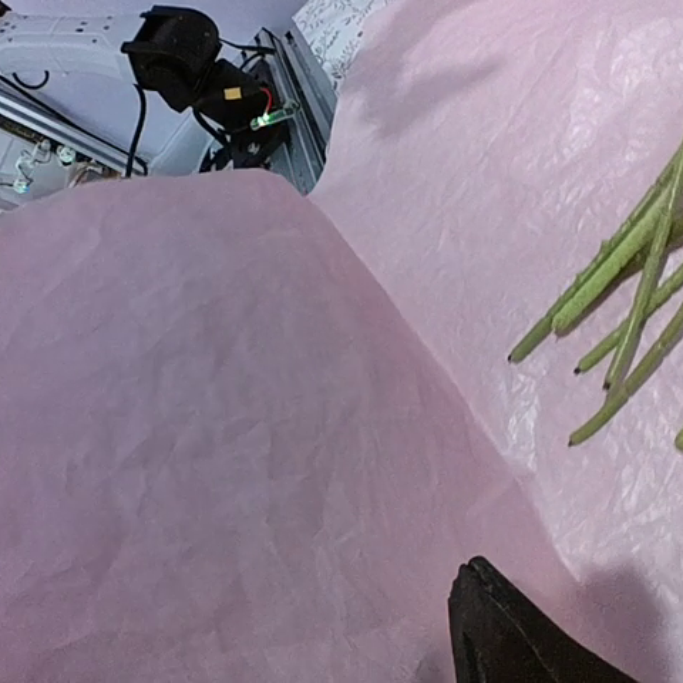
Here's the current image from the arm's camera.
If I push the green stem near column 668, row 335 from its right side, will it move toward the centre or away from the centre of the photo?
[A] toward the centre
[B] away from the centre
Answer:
[A] toward the centre
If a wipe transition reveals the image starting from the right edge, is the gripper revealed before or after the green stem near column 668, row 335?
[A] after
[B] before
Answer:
[A] after
